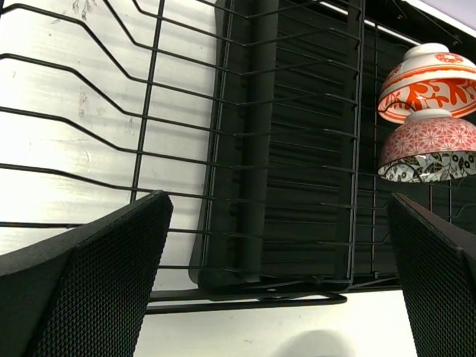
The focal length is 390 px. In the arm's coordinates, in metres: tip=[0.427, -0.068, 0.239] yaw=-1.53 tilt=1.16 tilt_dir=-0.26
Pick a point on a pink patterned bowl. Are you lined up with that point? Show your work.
Pink patterned bowl: pixel (437, 146)
Going straight down, the gripper lands at: (141, 212)
Gap right in the picture ≈ 0.217 m
Gap up in the picture ≈ 0.061 m
Picture right, in the arm's axes = (cos(yaw), sin(yaw)) = (cos(-1.53), sin(-1.53)) = (0.041, -0.999)
Picture up, in the arm's axes = (-sin(yaw), cos(yaw)) = (0.999, 0.041)
Move = gap right × picture right + gap up × picture up = 0.217 × (0.041, -0.999) + 0.061 × (0.999, 0.041) = (0.070, -0.214) m
New position = tip + move = (0.427, -0.068) + (0.070, -0.214) = (0.497, -0.282) m
Length of the move = √(0.070² + (-0.214)²) = 0.225 m
Lined up (within 0.02 m)? 0.225 ≥ 0.02, so no
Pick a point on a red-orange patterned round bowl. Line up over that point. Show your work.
Red-orange patterned round bowl: pixel (435, 78)
Going straight down, the gripper lands at: (141, 212)
Gap right in the picture ≈ 0.226 m
Gap up in the picture ≈ 0.129 m
Picture right, in the arm's axes = (cos(yaw), sin(yaw)) = (cos(-1.53), sin(-1.53)) = (0.041, -0.999)
Picture up, in the arm's axes = (-sin(yaw), cos(yaw)) = (0.999, 0.041)
Move = gap right × picture right + gap up × picture up = 0.226 × (0.041, -0.999) + 0.129 × (0.999, 0.041) = (0.138, -0.220) m
New position = tip + move = (0.427, -0.068) + (0.138, -0.220) = (0.565, -0.288) m
Length of the move = √(0.138² + (-0.220)²) = 0.260 m
Lined up already (within 0.02 m)? 0.260 ≥ 0.02, so no
